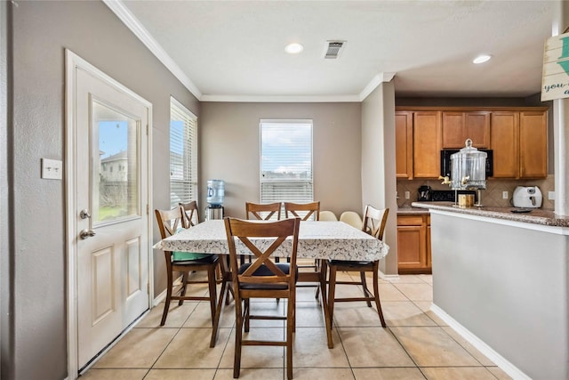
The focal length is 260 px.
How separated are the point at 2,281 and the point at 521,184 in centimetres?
605

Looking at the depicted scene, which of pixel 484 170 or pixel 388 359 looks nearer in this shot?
pixel 388 359

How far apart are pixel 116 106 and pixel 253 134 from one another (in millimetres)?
2352

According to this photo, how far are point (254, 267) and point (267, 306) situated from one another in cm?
113

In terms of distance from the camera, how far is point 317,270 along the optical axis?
2.79m

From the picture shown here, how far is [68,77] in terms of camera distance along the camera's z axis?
157cm

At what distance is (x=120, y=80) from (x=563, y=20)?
311 cm

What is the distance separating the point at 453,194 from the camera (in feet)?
13.3

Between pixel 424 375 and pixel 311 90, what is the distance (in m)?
3.59

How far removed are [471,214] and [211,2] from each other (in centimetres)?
262

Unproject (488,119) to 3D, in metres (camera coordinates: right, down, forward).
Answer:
(3.08, -1.06, 3.86)

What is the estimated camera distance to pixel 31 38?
4.43 feet

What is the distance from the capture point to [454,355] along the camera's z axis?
186 cm

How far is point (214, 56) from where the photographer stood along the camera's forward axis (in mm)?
2891

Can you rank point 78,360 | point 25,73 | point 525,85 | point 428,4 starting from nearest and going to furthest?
1. point 25,73
2. point 78,360
3. point 428,4
4. point 525,85

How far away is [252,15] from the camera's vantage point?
7.18 ft

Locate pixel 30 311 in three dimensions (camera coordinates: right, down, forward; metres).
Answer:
(-1.33, 0.64, 1.34)

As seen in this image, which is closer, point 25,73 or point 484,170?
point 25,73

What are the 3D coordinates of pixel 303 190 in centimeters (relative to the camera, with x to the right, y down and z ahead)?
(32, 2, 431)

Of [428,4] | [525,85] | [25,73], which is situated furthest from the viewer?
[525,85]

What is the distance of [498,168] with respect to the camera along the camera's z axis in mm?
3900

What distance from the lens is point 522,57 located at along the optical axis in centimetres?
295

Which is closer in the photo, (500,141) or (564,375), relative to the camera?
(564,375)
